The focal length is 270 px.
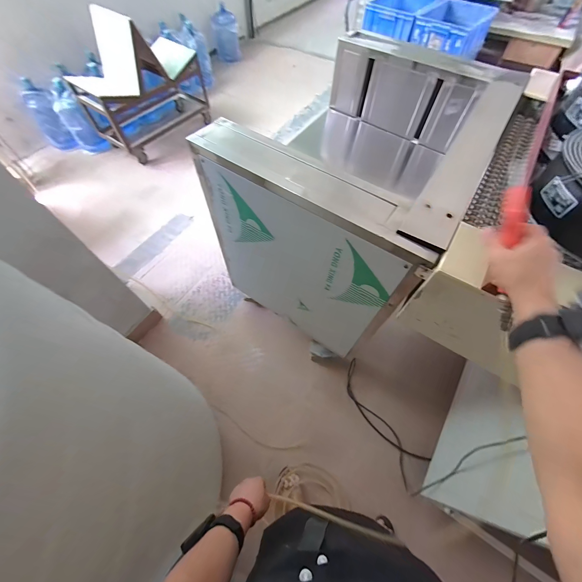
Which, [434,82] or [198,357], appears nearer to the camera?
[434,82]

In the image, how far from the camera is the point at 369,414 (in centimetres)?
131.8

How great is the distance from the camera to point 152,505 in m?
0.552

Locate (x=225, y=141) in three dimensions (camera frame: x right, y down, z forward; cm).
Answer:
(-17.9, -41.0, 73.8)

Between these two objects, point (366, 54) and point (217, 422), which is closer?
point (366, 54)

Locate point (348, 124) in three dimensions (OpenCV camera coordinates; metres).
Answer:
(0.283, -0.813, 1.312)

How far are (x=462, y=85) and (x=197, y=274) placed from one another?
1580mm

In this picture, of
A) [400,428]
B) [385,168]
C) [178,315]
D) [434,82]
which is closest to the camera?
[434,82]

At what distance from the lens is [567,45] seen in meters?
1.757

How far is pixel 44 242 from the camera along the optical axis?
2.442 feet

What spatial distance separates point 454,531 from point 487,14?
2.723 metres

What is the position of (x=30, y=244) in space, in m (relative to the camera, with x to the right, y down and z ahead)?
(-0.682, -0.121, 0.705)

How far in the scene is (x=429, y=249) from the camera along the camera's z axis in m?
0.561

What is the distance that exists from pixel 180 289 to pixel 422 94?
1.576 meters

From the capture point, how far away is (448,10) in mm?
1835

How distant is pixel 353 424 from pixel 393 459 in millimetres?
215

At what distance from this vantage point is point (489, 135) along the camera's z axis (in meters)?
0.745

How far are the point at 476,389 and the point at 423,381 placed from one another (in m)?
0.243

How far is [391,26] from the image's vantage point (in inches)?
68.41

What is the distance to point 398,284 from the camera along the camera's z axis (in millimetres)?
652

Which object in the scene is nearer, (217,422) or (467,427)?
(467,427)

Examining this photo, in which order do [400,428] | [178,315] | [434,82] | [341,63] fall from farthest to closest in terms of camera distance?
[178,315]
[400,428]
[341,63]
[434,82]

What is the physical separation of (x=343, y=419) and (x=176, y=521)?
0.902 meters
